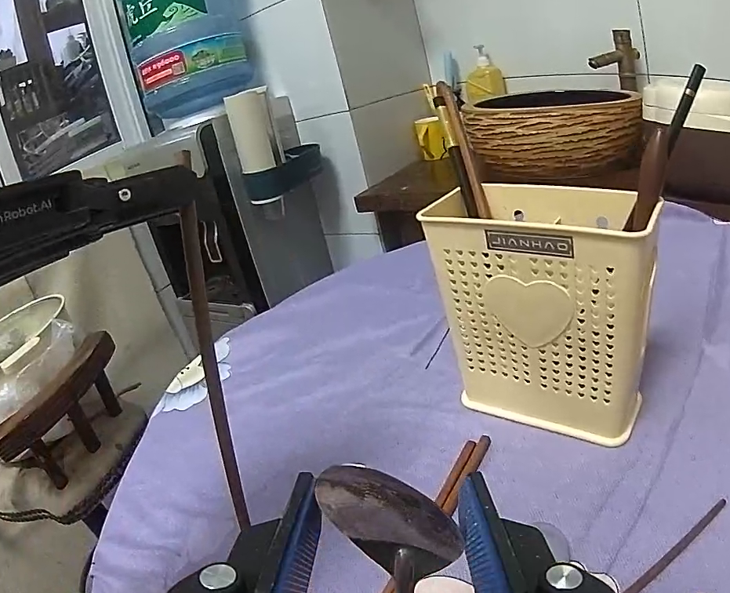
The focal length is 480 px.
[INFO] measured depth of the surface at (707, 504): 0.217 m.
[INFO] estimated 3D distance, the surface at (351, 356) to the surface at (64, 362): 0.447 m.
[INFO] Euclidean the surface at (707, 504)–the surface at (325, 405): 0.306 m.
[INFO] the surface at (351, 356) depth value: 0.458 m.
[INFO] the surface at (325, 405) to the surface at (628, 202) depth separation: 0.137 m.
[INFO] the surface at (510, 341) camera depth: 0.303 m.
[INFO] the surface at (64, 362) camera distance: 0.597 m.
